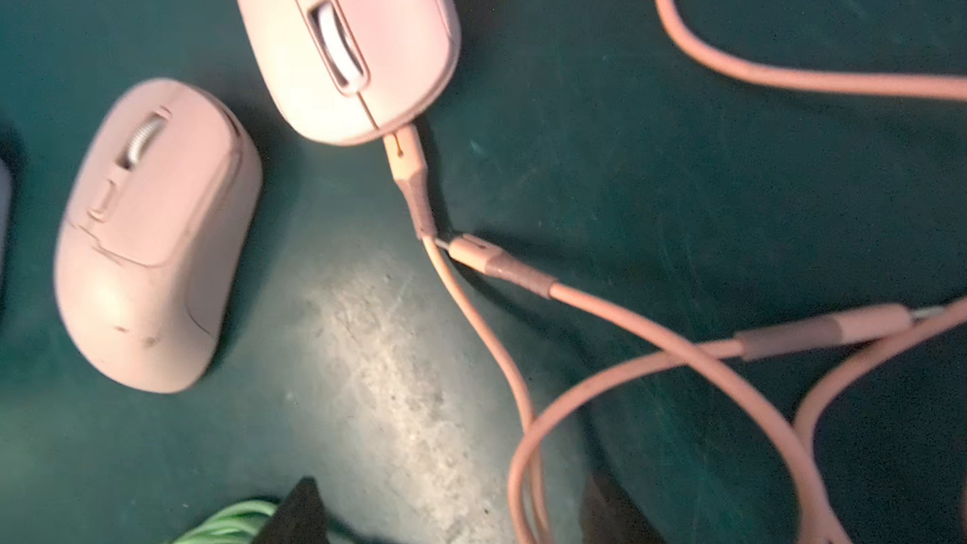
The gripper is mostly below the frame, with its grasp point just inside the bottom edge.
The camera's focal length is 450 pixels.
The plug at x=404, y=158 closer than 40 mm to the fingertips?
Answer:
no
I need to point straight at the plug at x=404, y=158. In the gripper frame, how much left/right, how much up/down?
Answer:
left 12 mm and up 51 mm
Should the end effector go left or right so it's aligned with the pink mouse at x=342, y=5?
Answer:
left
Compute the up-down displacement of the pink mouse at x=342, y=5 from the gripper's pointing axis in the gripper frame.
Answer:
up 89 mm
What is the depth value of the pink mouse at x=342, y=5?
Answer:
approximately 108 mm
